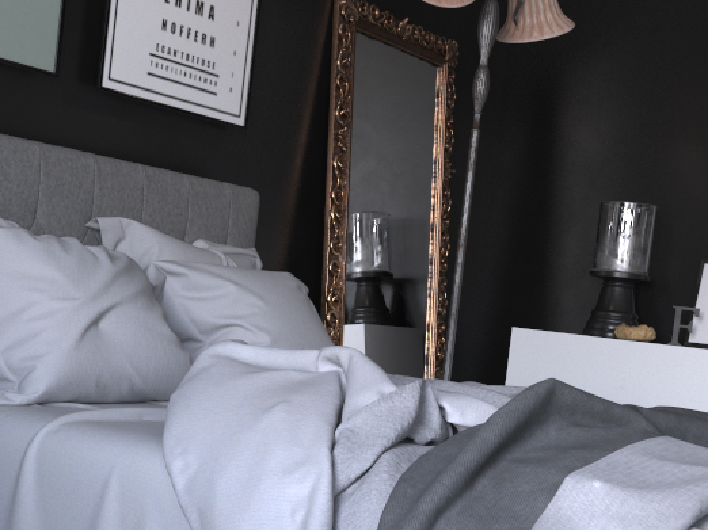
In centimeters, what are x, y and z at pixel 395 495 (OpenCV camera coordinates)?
(7, 39, 203)

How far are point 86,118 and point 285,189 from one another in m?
1.14

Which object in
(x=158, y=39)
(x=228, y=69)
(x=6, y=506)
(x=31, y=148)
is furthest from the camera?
(x=228, y=69)

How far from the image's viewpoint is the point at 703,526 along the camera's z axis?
6.17 feet

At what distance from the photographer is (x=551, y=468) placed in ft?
6.63

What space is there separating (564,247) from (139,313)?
338 centimetres

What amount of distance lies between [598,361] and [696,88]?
145 cm

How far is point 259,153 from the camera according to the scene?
15.5 feet

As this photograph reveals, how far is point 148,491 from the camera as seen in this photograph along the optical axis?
2381 mm

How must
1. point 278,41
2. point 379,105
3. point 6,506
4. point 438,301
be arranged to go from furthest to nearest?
1. point 438,301
2. point 379,105
3. point 278,41
4. point 6,506

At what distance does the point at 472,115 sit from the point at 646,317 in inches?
51.2

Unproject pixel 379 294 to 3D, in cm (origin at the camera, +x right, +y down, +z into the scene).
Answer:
(11, 13, 531)

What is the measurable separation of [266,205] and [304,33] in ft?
2.36

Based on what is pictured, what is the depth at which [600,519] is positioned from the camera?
73.1 inches

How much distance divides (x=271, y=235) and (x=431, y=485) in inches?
116

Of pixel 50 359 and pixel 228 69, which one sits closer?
pixel 50 359

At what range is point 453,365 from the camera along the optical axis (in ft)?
20.3

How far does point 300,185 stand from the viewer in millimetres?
4980

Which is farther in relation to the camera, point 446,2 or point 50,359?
point 446,2

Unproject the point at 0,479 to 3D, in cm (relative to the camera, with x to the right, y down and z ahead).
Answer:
(-79, 48, 262)

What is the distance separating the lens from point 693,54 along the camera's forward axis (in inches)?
231

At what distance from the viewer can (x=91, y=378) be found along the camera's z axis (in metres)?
2.94

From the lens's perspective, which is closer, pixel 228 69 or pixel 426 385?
pixel 426 385
